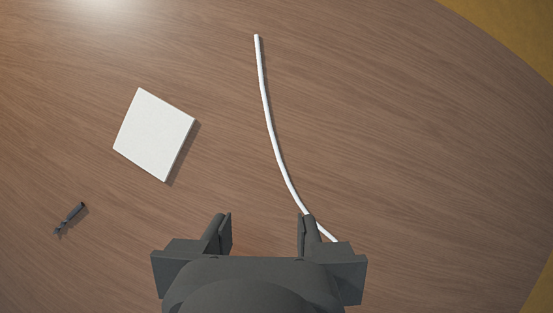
1. I'm checking: pixel (298, 173) further than 13 cm from the camera? Write 1 for yes and 0 for no.
1
2. What's the depth to pixel (173, 214)?
31.9 cm.
3. What's the camera depth reading for the tile @ (152, 134)?
30.4 cm.
4. In this picture, how far from the camera is pixel (145, 159)?
30.8 cm.
5. Estimate the camera's range to pixel (470, 310).
31.8 cm.
6. distance pixel (79, 100) and the tile @ (152, 134)
13.3 cm.
